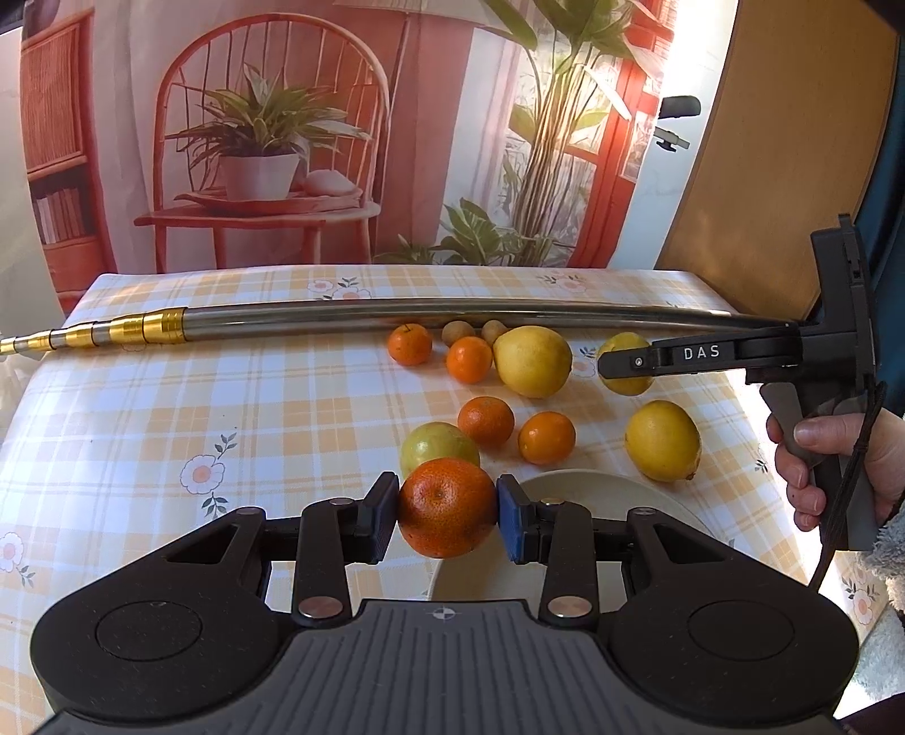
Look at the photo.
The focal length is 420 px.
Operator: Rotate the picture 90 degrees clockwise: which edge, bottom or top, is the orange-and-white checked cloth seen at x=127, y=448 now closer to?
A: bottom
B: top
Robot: B
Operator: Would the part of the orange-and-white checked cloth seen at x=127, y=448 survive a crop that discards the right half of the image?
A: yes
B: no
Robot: A
